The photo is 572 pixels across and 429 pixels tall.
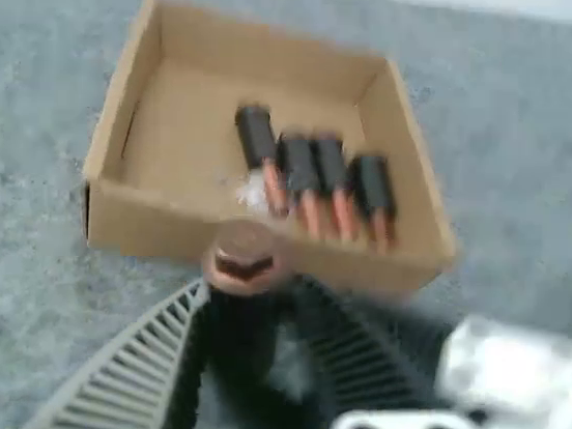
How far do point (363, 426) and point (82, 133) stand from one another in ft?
0.773

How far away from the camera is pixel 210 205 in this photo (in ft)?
0.787

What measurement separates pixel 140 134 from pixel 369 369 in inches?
8.28

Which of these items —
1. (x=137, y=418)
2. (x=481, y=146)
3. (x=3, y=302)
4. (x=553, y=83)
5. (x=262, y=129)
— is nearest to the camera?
(x=137, y=418)

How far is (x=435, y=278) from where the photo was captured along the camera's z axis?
243 millimetres

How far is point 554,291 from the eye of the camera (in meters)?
0.259

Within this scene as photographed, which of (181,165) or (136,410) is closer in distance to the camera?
(136,410)

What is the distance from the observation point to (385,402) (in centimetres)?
8.5

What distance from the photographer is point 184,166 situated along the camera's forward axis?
0.255 metres

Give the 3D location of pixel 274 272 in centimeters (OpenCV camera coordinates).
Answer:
(-0.3, 1.5, 11.8)

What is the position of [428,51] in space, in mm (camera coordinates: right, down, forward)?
(131, -150, 440)

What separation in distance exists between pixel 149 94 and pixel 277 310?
0.701ft

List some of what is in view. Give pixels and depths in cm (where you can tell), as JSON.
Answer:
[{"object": "copper bolt", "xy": [244, 255], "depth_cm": 11.7}, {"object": "cardboard box", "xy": [120, 141]}]

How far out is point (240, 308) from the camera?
12.0 centimetres

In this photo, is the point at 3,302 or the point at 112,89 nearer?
the point at 3,302

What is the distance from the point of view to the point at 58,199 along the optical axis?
0.222m

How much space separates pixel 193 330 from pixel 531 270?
223 millimetres

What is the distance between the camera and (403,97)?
0.288 meters
